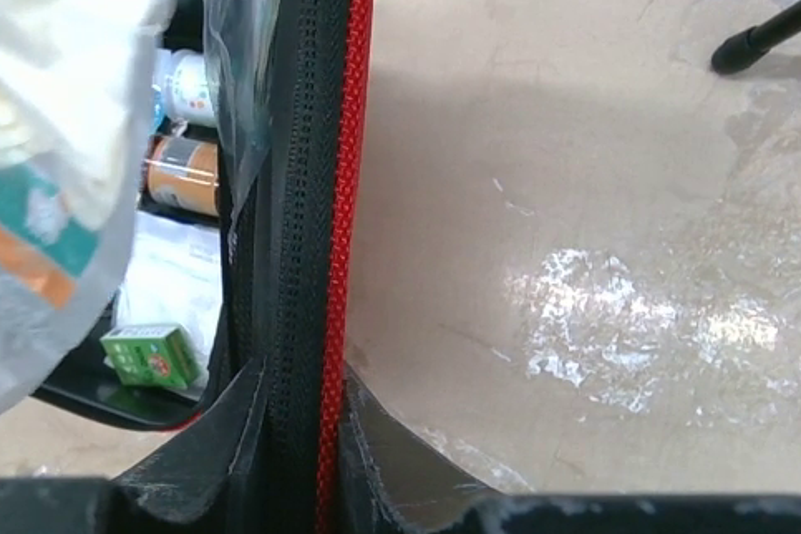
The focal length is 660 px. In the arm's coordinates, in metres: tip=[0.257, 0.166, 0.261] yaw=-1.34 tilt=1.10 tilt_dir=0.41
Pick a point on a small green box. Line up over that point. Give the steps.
Small green box: at (148, 354)
Going straight down, the gripper lands at: (447, 400)
Error right in the image: about -0.161 m
Error up in the image: about 0.027 m
Image right, in the arm's axes = (cos(yaw), sin(yaw)) = (cos(-1.34), sin(-1.34)) = (0.229, -0.973)
Image up, in the arm's axes = (-sin(yaw), cos(yaw)) = (0.973, 0.229)
Move = error right * image right + error up * image up = -0.161 * (0.229, -0.973) + 0.027 * (0.973, 0.229) = (-0.011, 0.163) m
Target = tip + move = (0.257, 0.166) + (-0.011, 0.163) = (0.246, 0.329) m
Distance to move = sqrt((-0.011)^2 + 0.163^2) = 0.163 m
Lined up to begin with (within 0.02 m)? 0.163 >= 0.02, so no
